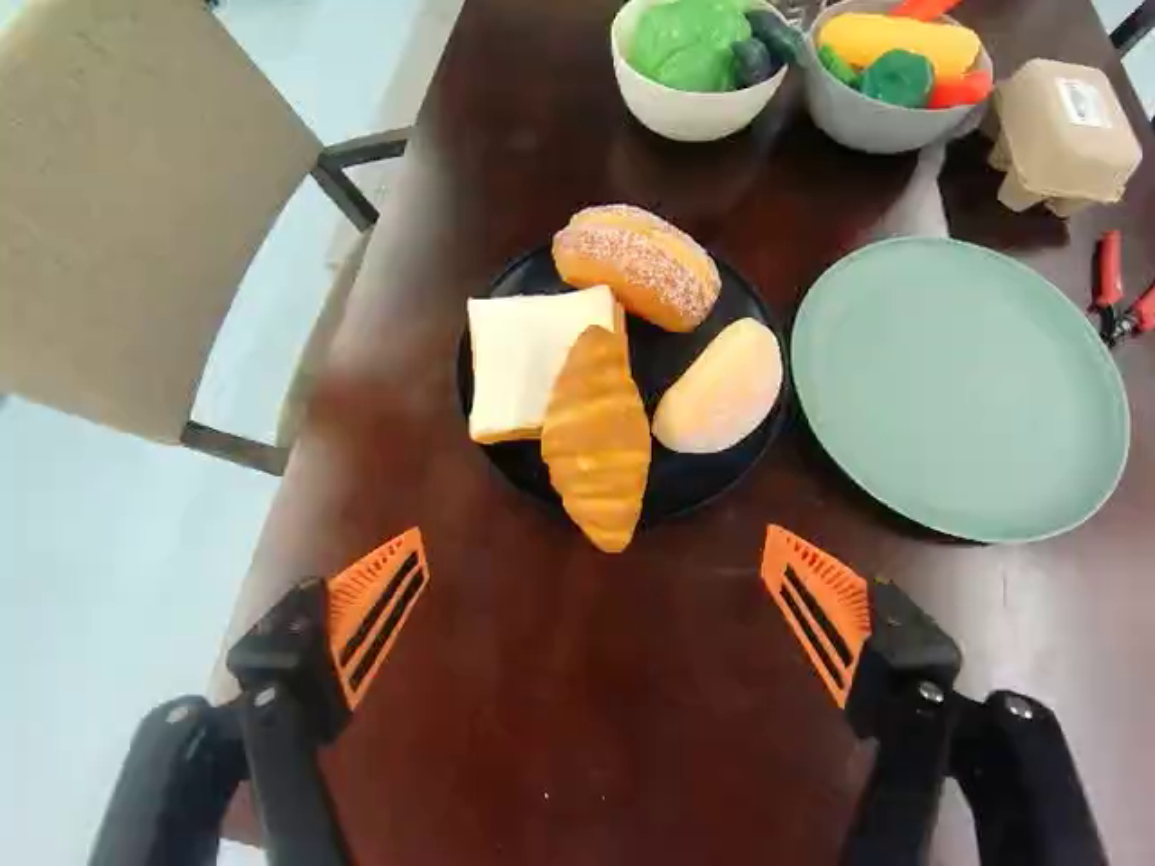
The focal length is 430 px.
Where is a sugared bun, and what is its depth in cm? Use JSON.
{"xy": [639, 267], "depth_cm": 31.6}
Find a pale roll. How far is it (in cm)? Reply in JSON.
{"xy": [719, 386], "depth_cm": 28.8}
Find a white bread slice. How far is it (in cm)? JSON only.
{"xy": [522, 358], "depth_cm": 31.3}
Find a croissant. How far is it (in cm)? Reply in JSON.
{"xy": [600, 442], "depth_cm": 25.5}
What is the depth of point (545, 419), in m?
0.274
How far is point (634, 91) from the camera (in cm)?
38.6
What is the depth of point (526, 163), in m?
0.424
